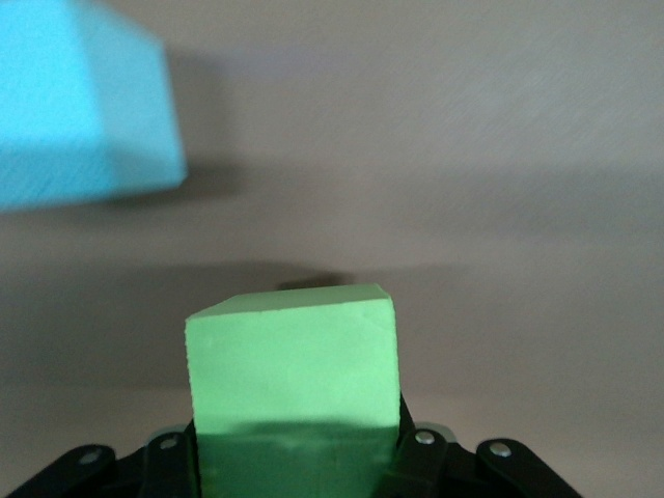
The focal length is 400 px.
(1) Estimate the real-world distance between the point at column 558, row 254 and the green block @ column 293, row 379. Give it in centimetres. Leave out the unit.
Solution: 14.8
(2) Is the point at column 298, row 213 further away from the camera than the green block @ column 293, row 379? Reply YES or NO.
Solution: YES
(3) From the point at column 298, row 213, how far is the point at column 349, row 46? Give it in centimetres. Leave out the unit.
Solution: 7.5
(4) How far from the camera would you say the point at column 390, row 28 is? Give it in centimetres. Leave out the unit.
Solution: 16.9
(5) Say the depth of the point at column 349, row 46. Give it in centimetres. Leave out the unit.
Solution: 17.0
